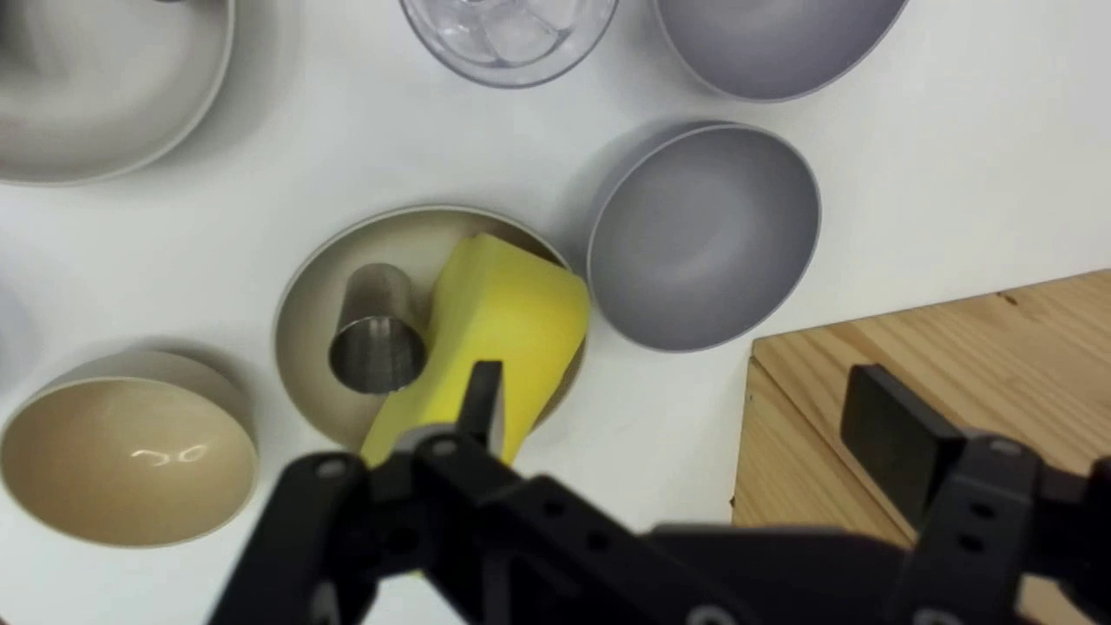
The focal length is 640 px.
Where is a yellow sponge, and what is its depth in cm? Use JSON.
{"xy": [510, 300], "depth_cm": 36.3}
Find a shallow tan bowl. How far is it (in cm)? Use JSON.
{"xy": [128, 461], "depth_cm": 47.0}
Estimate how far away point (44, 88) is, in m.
0.357
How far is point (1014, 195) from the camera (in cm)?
56.0
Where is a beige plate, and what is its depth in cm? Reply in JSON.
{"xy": [406, 237], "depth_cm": 45.0}
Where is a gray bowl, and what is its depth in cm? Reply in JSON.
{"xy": [704, 235], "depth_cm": 51.2}
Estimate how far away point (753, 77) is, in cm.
41.8
